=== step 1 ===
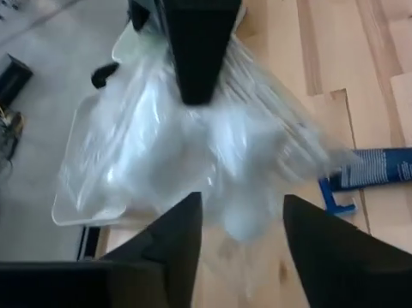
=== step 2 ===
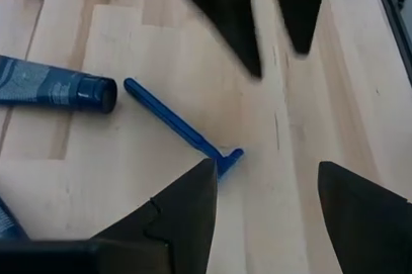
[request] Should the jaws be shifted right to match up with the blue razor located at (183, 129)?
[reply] No.
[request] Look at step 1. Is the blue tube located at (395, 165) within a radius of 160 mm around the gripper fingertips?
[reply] No.
